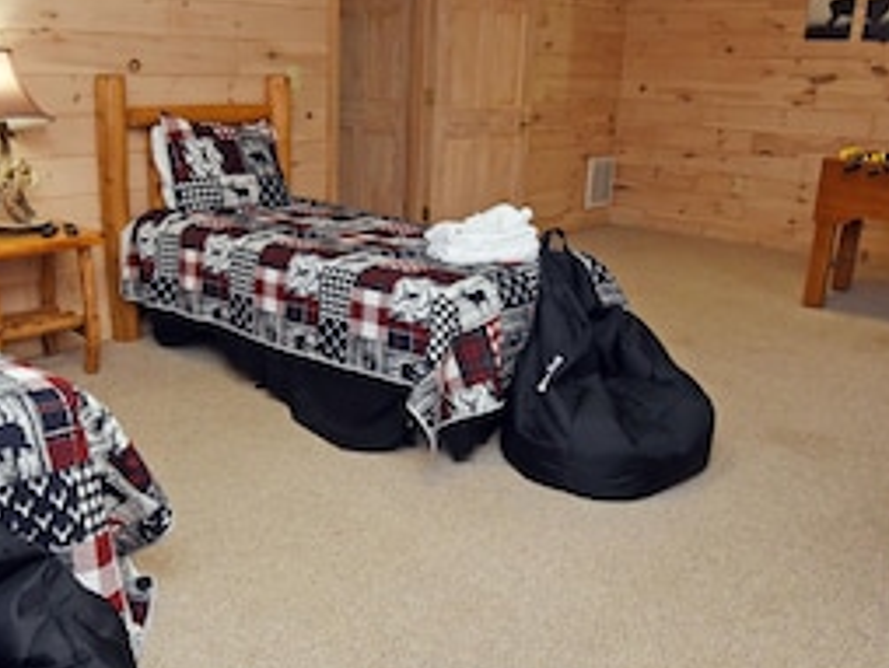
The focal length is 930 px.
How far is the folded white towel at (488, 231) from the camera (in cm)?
293.0
